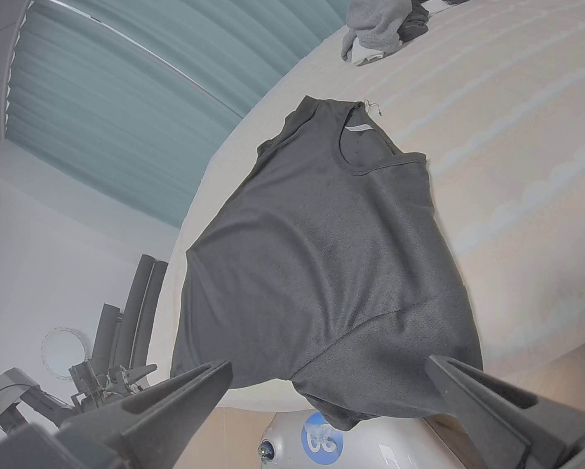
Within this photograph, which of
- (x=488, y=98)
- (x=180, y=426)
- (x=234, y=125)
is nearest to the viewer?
(x=180, y=426)

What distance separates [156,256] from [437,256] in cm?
285.7

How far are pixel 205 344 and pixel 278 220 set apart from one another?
9.72 inches

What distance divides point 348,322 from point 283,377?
3.64 inches

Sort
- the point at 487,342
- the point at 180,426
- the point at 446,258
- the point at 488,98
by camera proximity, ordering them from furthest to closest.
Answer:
the point at 488,98
the point at 446,258
the point at 487,342
the point at 180,426

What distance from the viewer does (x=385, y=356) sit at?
12.3cm

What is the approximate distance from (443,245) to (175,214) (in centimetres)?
282.2

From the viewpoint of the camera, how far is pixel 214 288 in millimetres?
398

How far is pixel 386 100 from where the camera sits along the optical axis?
0.894 ft

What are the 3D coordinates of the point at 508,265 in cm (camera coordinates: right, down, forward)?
(13.7, 1.6, 9.3)

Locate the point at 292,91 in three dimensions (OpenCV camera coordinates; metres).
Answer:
(-0.012, -0.546, 0.747)

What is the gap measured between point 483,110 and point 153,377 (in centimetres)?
97.7

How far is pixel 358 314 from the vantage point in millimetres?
154

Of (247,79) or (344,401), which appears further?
(247,79)

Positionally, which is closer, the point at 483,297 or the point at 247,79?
the point at 483,297

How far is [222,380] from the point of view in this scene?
0.267 ft

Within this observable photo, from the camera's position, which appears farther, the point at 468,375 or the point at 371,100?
the point at 371,100

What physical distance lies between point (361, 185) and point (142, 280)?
2.541m

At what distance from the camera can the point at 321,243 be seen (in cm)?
22.8

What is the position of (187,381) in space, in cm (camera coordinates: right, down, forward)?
(-4.1, 5.3, 6.6)

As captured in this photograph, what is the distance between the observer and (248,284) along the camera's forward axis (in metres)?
0.306

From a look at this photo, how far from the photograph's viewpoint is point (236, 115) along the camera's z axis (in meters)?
1.574

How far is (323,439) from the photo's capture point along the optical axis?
264mm
